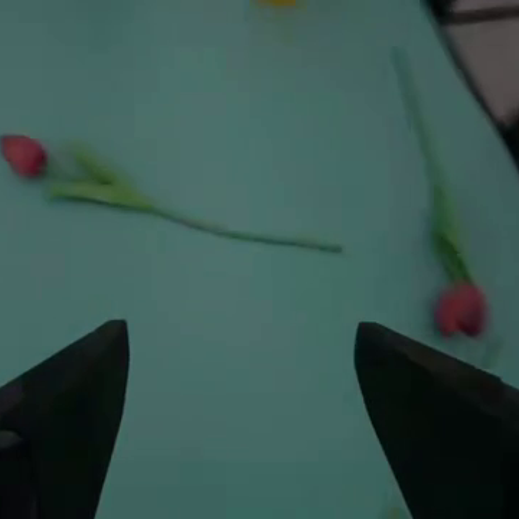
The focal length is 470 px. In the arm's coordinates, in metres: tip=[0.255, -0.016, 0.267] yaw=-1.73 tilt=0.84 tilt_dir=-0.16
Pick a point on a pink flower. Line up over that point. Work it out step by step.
Pink flower: at (22, 150)
Where the gripper would land: (224, 463)
Error right in the picture ≈ -0.183 m
Error up in the picture ≈ 0.261 m
Picture right, in the arm's axes = (cos(yaw), sin(yaw)) = (cos(-1.73), sin(-1.73)) = (-0.159, -0.987)
Picture up, in the arm's axes = (-sin(yaw), cos(yaw)) = (0.987, -0.159)
Move = error right * picture right + error up * picture up = -0.183 * (-0.159, -0.987) + 0.261 * (0.987, -0.159) = (0.287, 0.139) m
Goal = tip + move = (0.255, -0.016) + (0.287, 0.139) = (0.542, 0.123) m
Length of the move = sqrt(0.287^2 + 0.139^2) = 0.319 m
Lined up before moving (within 0.02 m)? 0.319 >= 0.02, so no
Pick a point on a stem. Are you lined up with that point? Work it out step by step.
Stem: at (250, 237)
Where the gripper would land: (224, 463)
Error right in the picture ≈ 0.027 m
Error up in the picture ≈ 0.190 m
Picture right, in the arm's axes = (cos(yaw), sin(yaw)) = (cos(-1.73), sin(-1.73)) = (-0.159, -0.987)
Picture up, in the arm's axes = (-sin(yaw), cos(yaw)) = (0.987, -0.159)
Move = error right * picture right + error up * picture up = 0.027 * (-0.159, -0.987) + 0.190 * (0.987, -0.159) = (0.183, -0.057) m
Goal = tip + move = (0.255, -0.016) + (0.183, -0.057) = (0.438, -0.073) m
Length of the move = sqrt(0.183^2 + (-0.057)^2) = 0.192 m
Lined up (within 0.02 m)? 0.192 >= 0.02, so no
